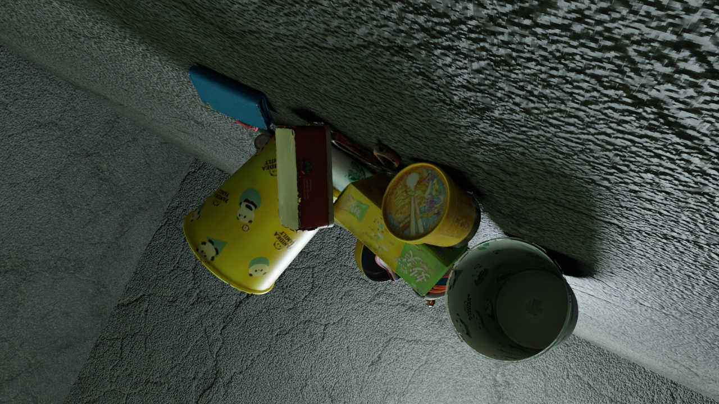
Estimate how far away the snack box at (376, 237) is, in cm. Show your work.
Edges: (346, 186), (443, 276)
Physical size ≈ 22.5 cm
Size in the image = √((443 - 346)² + (276 - 186)²) = 132 px
Focal length ≈ 520 px
Distance = focal length · physical size / size in the image = 520 · 22.5 / 132 = 88.6 cm
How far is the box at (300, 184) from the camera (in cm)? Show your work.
Edges: (302, 125), (306, 231)
Physical size ≈ 17.0 cm
Size in the image = √((306 - 302)² + (231 - 125)²) = 106 px
Distance = focal length · physical size / size in the image = 520 · 17.0 / 106 = 83.4 cm
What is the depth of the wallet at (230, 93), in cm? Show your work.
Edges: (190, 80), (271, 116)
Physical size ≈ 14.9 cm
Size in the image = √((271 - 190)² + (116 - 80)²) = 89 px
Distance = focal length · physical size / size in the image = 520 · 14.9 / 89 = 87.1 cm
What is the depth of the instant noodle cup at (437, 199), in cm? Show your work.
Edges: (381, 208), (479, 208)
Physical size ≈ 14.5 cm
Size in the image = 479 - 381 = 98 px
Distance = focal length · physical size / size in the image = 520 · 14.5 / 98 = 76.9 cm
